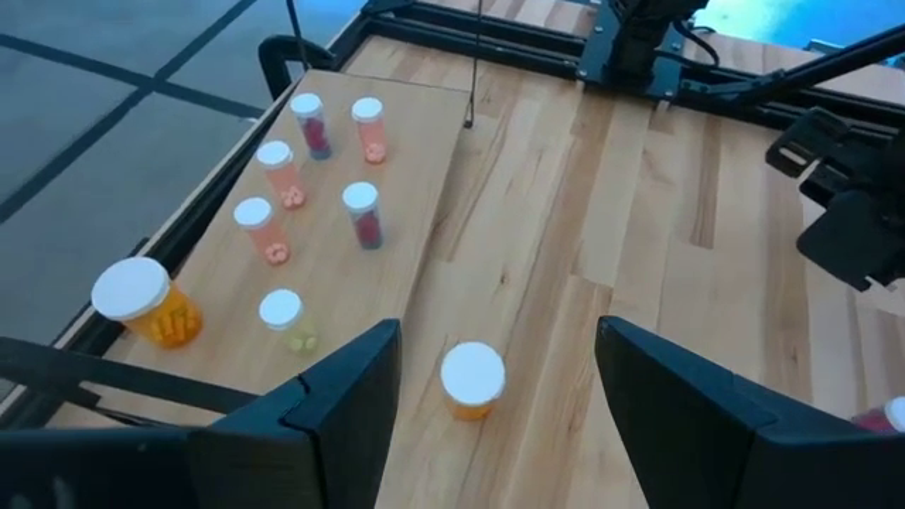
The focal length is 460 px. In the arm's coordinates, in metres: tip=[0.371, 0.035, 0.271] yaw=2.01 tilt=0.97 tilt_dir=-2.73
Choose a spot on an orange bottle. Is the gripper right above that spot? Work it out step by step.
Orange bottle: at (474, 381)
Going straight down, the gripper lands at: (458, 503)
Error right in the picture: about 0.008 m
Error up in the picture: about 0.067 m
Picture right, in the arm's axes = (cos(yaw), sin(yaw)) = (cos(2.01), sin(2.01)) = (-0.425, 0.905)
Picture up, in the arm's axes = (-sin(yaw), cos(yaw)) = (-0.905, -0.425)
Move = error right * picture right + error up * picture up = 0.008 * (-0.425, 0.905) + 0.067 * (-0.905, -0.425) = (-0.064, -0.021) m
New position = tip + move = (0.371, 0.035) + (-0.064, -0.021) = (0.307, 0.014) m
Length of the move = sqrt((-0.064)^2 + (-0.021)^2) = 0.067 m
Lined up (within 0.02 m)? 0.067 >= 0.02, so no
